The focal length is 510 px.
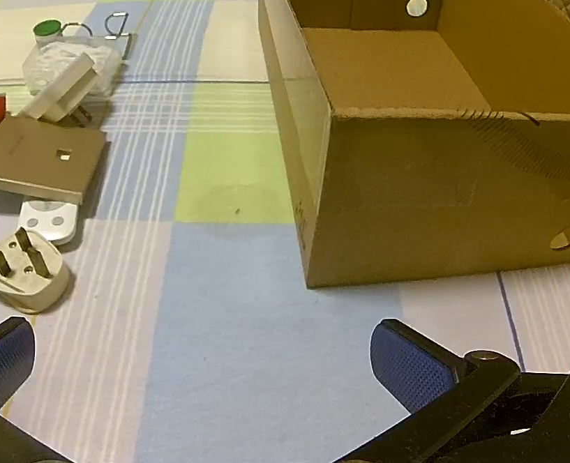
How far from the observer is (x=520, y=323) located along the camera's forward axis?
1.017 feet

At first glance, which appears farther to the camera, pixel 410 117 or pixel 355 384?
pixel 355 384

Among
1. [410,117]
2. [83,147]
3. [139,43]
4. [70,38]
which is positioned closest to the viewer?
[410,117]

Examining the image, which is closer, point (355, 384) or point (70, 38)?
point (355, 384)

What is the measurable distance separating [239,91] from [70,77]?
5.99 inches

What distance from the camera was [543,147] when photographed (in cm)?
25.0

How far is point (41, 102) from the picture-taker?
1.192 feet

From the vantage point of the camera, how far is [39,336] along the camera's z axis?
0.916 ft

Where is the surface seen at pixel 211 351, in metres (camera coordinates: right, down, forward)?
(-0.040, 0.068, 0.286)

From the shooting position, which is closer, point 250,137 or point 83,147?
point 83,147

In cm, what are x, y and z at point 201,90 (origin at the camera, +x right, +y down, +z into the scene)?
(-7.3, -12.6, 45.2)

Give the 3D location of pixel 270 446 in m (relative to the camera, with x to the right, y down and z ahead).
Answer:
(-0.005, 0.111, 0.254)

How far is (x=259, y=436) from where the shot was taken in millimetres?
256

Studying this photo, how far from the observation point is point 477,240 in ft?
0.99

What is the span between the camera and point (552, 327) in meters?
0.31

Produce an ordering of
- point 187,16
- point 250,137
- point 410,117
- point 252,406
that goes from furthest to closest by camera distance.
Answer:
point 187,16
point 250,137
point 252,406
point 410,117

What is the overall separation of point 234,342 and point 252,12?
0.41 meters

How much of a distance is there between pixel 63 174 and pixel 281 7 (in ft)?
0.62

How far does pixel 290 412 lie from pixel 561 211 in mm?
200

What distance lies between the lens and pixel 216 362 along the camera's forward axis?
11.10 inches

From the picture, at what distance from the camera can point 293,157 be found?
341mm

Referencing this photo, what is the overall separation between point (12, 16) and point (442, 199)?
0.55 m

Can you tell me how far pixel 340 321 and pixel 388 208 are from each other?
0.253ft
